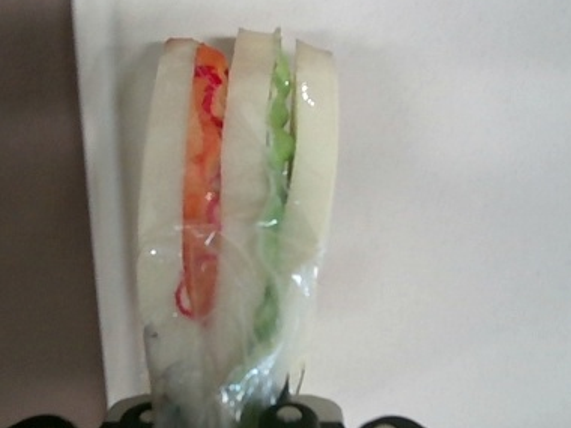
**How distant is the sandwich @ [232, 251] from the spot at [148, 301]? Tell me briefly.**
I'd say 2.1 cm.

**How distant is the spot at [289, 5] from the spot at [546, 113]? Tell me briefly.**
I'd say 10.6 cm.

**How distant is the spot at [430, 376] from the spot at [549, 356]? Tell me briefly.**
I'd say 5.5 cm.

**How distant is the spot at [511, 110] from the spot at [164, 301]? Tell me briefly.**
I'd say 15.4 cm.

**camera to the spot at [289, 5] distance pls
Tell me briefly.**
Maybe 19.1 cm.

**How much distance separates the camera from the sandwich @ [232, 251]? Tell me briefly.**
I'd say 13.0 cm.

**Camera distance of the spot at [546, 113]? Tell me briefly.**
Estimated at 21.9 cm.

